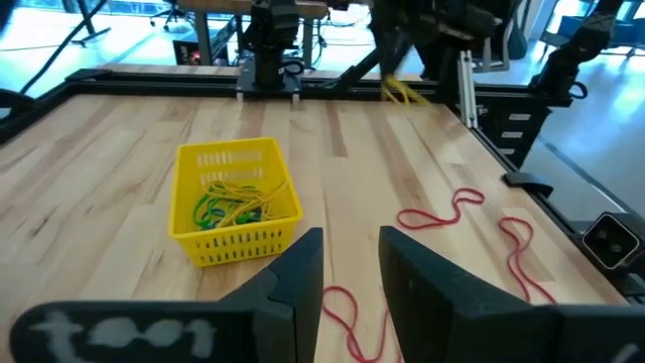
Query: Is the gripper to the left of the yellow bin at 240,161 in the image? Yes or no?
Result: no
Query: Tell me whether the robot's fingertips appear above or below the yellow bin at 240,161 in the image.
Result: below
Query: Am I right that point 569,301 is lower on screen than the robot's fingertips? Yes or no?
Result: yes
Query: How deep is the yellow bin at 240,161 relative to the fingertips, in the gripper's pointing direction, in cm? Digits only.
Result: 28.9
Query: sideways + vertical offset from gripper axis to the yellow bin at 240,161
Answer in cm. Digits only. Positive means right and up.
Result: -11.4, -5.4
